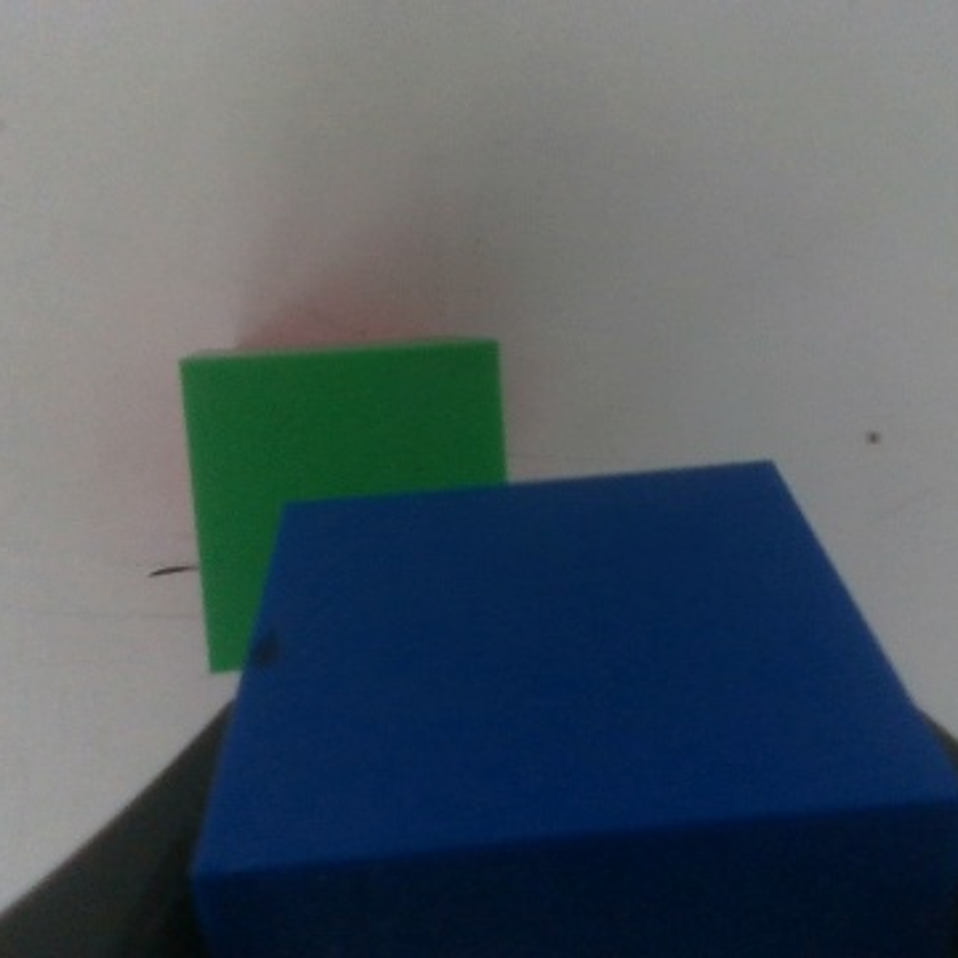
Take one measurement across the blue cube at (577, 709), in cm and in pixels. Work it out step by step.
Real size ≈ 5.8 cm
Edges: (236, 708), (917, 710)
Apparent size = √((917 - 236)² + (710 - 708)²) = 681 px
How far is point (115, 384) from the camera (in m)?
0.27
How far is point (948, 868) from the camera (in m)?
0.09
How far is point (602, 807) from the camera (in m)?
0.09
